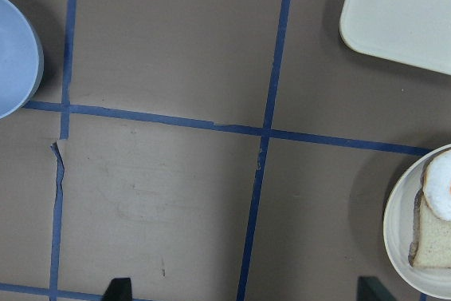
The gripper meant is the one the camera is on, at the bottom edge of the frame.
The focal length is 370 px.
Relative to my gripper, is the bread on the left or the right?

I'd say right.

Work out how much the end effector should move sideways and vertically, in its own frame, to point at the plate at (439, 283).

Move the gripper 10.7 in to the right and 5.5 in down.

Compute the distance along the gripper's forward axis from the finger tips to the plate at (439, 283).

About 11.5 in.

